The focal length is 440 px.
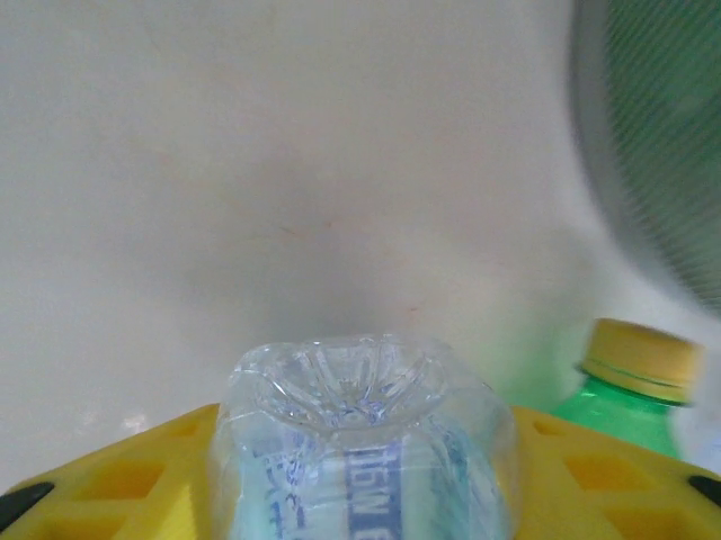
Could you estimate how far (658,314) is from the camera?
17.9 centimetres

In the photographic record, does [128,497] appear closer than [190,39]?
Yes

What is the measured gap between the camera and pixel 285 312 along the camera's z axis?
0.485ft

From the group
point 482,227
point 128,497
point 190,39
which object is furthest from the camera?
point 482,227

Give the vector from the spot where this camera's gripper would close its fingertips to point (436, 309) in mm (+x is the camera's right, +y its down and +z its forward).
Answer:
(25, -20, 65)

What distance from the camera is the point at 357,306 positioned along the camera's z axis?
0.500 feet

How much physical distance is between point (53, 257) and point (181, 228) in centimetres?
3.8

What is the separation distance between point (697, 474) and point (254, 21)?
0.148m

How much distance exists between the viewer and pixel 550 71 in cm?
15.3

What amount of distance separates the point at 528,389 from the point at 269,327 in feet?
0.336

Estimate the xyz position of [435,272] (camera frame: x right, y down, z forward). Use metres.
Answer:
(0.026, 0.001, 0.156)

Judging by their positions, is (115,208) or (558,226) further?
(558,226)

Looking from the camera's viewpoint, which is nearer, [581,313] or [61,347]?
[61,347]

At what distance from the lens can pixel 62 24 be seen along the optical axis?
4.81 inches

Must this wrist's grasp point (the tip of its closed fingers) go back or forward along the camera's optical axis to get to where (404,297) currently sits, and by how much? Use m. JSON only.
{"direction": "forward", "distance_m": 0.062}

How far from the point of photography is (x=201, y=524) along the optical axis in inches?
2.87

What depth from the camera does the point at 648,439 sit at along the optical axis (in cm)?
13.3

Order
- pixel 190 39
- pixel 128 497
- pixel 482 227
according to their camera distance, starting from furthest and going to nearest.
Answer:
pixel 482 227 → pixel 190 39 → pixel 128 497

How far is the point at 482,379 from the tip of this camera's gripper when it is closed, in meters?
0.085

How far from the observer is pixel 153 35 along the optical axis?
12.7 centimetres

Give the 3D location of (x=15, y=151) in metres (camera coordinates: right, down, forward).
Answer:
(-0.099, -0.034, 0.125)

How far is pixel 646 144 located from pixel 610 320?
0.182 feet

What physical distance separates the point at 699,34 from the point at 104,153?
0.162 meters

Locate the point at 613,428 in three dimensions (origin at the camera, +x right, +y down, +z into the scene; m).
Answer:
(0.077, 0.049, 0.134)

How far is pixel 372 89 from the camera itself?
0.465ft

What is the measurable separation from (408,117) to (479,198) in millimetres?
37

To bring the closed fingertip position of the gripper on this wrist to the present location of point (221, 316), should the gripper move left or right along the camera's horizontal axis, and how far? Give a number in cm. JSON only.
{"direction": "left", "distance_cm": 4.7}
